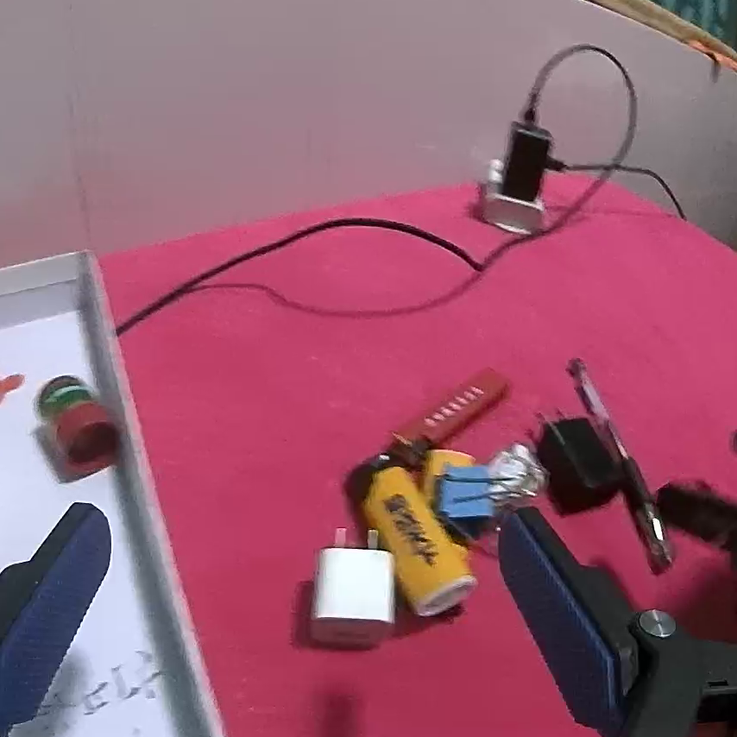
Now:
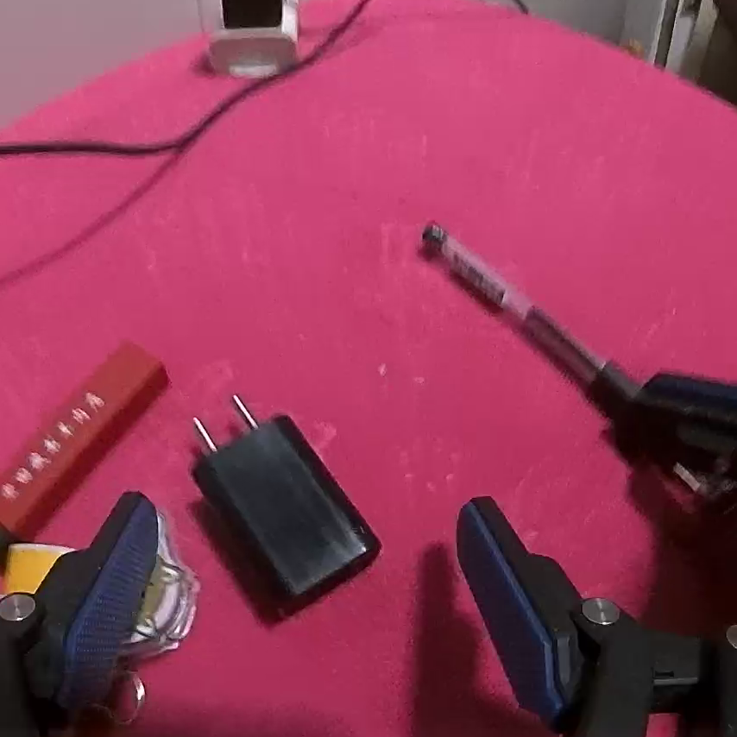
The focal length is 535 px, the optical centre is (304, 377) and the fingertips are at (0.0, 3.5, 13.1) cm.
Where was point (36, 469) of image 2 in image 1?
[446, 415]
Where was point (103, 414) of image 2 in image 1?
[483, 399]
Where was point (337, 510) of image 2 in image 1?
[612, 457]
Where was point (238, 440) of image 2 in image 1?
[563, 421]
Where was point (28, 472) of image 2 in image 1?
[441, 415]
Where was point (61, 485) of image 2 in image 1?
[459, 427]
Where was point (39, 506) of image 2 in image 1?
[451, 433]
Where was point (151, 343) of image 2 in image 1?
[503, 372]
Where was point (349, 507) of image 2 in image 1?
[614, 459]
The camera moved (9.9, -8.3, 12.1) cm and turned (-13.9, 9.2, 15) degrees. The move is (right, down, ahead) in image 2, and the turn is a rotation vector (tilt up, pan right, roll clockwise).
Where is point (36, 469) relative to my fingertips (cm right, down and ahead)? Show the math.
In image 1: (446, 415)
Lens distortion: too large to triangulate
Estimated depth ≈ 13.7 cm
Right of the camera ≈ -7.6 cm
Down from the camera ≈ 2.6 cm
From the fingertips = (right, down, depth) - fingertips = (-7.6, 2.6, 13.7) - (0.0, 3.5, 13.1) = (-7.6, -0.9, 0.6) cm
Is that point where the fingertips would close? no
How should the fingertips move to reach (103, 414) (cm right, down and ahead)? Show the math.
In image 1: (483, 399)
Lens distortion: too large to triangulate
Estimated depth ≈ 14.7 cm
Right of the camera ≈ -5.8 cm
Down from the camera ≈ 1.1 cm
From the fingertips = (right, down, depth) - fingertips = (-5.8, 1.1, 14.7) - (0.0, 3.5, 13.1) = (-5.8, -2.4, 1.6) cm
Is that point where the fingertips would close? no
